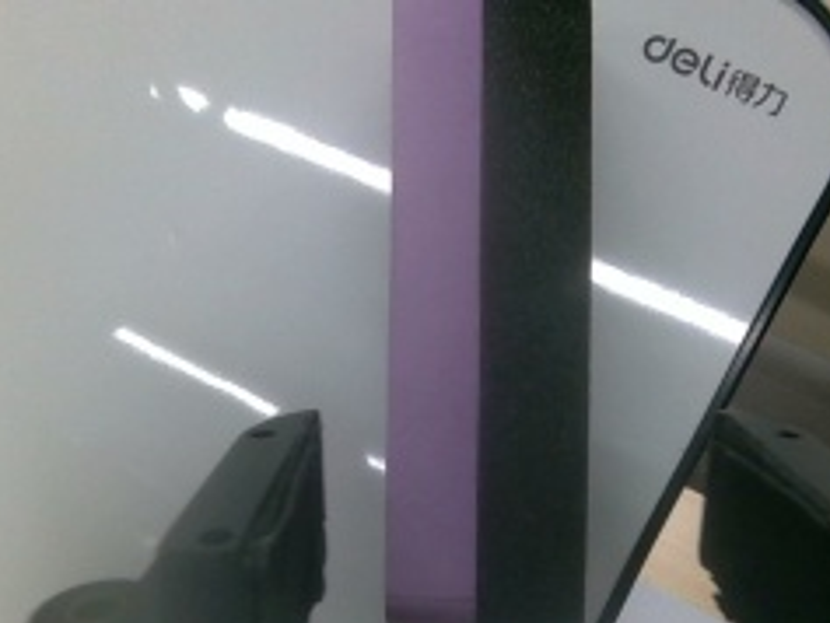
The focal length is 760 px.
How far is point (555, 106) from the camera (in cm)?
9.9
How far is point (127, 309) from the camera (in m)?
0.161
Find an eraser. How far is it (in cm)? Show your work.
Location: (488, 316)
Edge pixels: (388, 316), (585, 319)
Size in pixels = √((585 − 388)² + (319 − 316)²) = 197 px
Actual size ≈ 2.7 cm
Depth = focal length × actual size / size in pixels = 760 × 2.7 / 197 = 10.4 cm
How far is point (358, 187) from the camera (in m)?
0.155
